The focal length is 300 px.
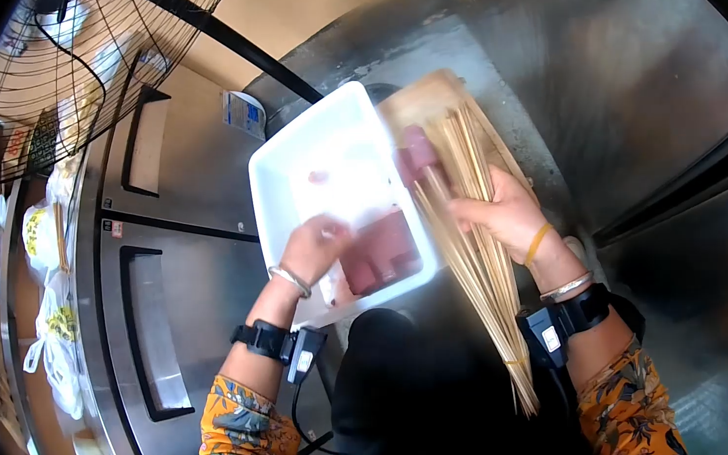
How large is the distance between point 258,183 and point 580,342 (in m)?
0.566

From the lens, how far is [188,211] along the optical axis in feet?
2.273

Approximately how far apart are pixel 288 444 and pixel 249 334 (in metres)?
0.137

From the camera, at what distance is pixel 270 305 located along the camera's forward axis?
307mm

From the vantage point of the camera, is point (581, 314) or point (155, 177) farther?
point (155, 177)

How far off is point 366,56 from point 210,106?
631 millimetres

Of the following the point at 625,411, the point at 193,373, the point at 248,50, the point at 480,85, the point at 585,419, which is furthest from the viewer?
the point at 480,85

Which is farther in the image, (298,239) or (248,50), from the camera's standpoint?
(248,50)

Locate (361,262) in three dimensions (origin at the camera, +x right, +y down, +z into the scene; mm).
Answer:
(-4, 53, 455)

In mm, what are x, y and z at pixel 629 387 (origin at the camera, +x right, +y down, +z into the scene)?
(242, 152, 169)

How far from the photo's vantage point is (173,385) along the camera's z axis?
0.423m

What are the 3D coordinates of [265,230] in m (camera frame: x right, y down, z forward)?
(-0.178, 0.004, 0.527)

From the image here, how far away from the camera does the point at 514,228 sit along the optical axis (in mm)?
249

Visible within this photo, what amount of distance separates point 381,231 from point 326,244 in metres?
0.122

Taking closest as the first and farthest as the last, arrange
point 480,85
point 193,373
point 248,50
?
point 193,373
point 248,50
point 480,85

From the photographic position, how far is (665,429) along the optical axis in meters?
0.111

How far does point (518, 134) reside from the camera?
0.773 metres

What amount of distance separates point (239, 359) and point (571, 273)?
342mm

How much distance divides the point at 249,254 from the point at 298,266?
0.436m

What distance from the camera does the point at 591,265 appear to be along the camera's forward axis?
62.2 cm

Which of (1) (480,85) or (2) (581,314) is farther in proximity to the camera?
(1) (480,85)

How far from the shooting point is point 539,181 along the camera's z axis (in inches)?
28.25

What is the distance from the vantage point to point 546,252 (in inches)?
9.08
